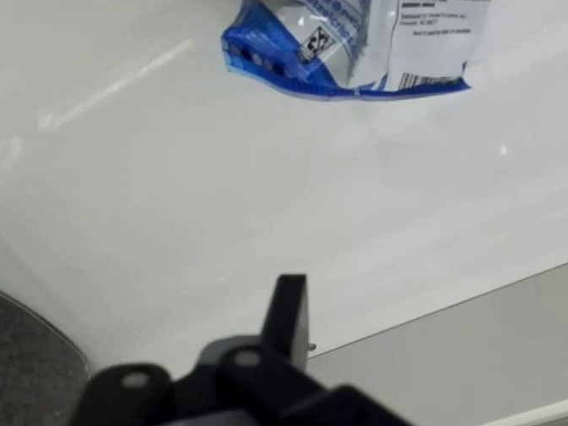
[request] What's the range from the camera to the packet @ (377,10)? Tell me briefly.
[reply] Roughly 25.7 cm.
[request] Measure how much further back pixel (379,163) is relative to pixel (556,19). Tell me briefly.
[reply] by 6.9 cm
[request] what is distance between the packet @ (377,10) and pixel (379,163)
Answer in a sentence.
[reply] That's roughly 12.6 cm.
